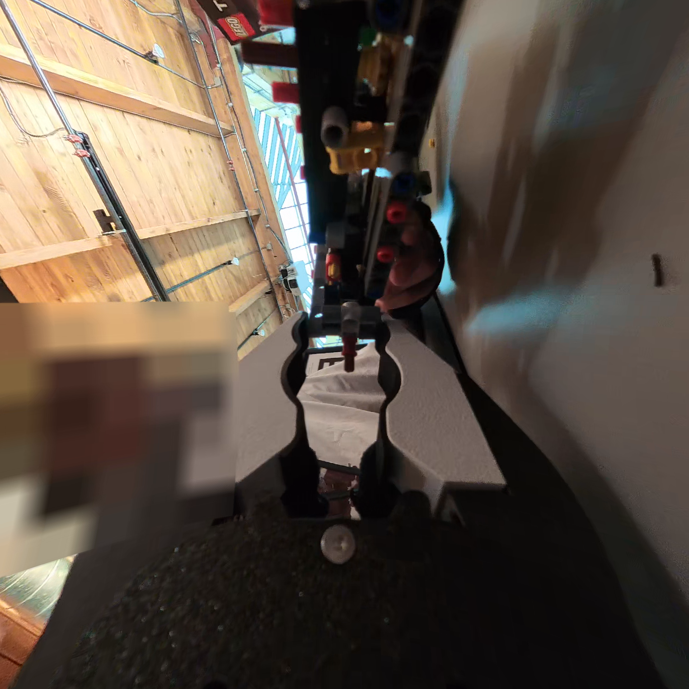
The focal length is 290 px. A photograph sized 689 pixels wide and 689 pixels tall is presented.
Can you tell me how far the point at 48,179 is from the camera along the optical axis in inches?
93.83

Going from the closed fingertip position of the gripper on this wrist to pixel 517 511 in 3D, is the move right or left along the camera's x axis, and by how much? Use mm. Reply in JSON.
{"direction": "right", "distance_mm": 35}

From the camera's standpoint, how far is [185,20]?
360.1cm

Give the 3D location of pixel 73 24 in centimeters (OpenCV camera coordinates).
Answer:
(-253.6, -299.3, 270.4)

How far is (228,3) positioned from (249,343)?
4.837 meters

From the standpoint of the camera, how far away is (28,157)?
2269mm

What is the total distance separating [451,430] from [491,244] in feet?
0.337

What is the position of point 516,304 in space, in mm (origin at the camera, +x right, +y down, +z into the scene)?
(67, -15, 112)

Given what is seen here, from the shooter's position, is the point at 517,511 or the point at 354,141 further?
the point at 354,141

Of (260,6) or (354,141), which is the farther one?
(354,141)

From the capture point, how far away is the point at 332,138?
7.8 cm

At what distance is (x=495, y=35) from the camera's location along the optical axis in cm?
10.6

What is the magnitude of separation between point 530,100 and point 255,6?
0.507m

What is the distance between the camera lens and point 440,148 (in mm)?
248

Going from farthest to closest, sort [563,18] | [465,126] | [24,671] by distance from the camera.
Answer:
[465,126]
[563,18]
[24,671]

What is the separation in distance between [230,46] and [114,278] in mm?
4055

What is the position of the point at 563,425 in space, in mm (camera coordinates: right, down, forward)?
(65, 24, 86)

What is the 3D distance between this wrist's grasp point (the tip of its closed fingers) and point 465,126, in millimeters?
127

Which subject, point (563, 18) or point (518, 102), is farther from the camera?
point (518, 102)

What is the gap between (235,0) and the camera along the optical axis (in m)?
0.371

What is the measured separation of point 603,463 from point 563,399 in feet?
0.066

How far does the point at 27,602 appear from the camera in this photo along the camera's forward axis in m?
1.516

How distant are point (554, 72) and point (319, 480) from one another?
359 millimetres

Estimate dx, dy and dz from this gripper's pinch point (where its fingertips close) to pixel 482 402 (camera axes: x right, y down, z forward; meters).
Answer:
(0.040, 0.032, -0.069)

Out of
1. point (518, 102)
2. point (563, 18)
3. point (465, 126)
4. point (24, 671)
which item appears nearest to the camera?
point (24, 671)

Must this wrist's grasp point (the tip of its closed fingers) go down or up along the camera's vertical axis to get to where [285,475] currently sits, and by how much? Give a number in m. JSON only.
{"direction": "down", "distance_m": 0.048}

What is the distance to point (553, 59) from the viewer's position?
72mm
